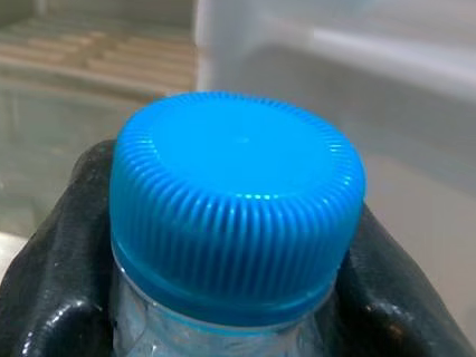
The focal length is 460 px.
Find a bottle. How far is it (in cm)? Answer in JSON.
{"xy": [236, 195], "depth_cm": 5.5}
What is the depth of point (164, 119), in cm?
6.7
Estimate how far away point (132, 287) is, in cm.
6.1
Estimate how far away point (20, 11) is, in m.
0.684
